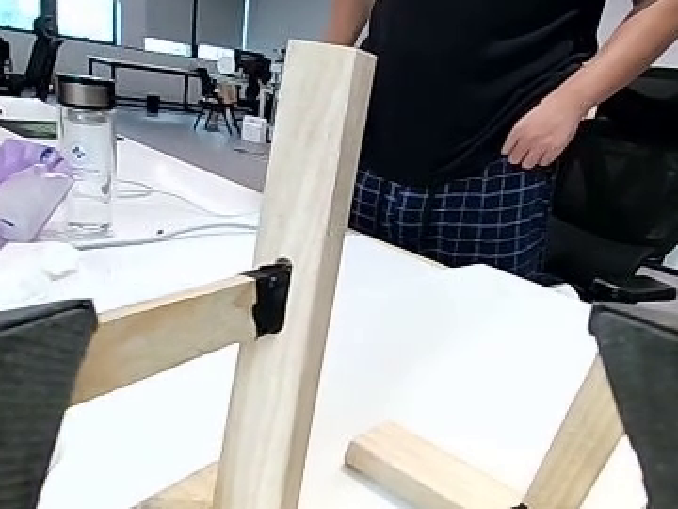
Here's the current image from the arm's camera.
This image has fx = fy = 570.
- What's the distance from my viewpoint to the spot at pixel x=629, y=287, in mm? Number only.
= 1243
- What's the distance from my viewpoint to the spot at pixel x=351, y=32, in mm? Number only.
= 1060
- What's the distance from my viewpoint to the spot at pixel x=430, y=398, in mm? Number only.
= 431
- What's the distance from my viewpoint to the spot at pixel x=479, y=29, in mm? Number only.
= 822
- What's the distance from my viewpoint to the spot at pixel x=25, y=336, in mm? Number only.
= 69
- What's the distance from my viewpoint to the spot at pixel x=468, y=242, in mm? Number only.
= 875
